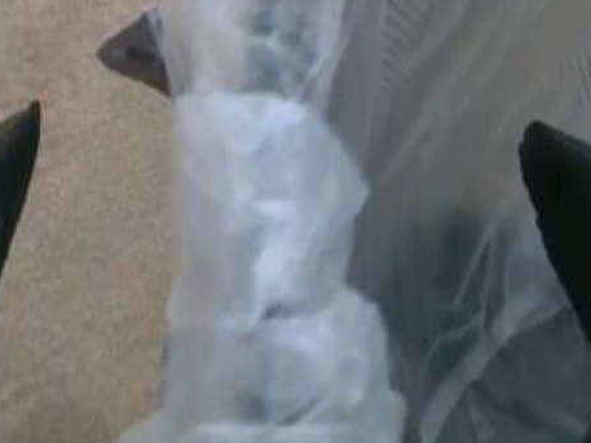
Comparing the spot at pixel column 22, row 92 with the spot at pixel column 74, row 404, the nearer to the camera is the spot at pixel column 74, row 404.
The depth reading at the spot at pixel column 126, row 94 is 356 millimeters.
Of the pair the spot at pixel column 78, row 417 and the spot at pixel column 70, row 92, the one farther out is the spot at pixel column 70, row 92.
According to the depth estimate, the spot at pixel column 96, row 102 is 353 millimeters from the camera.
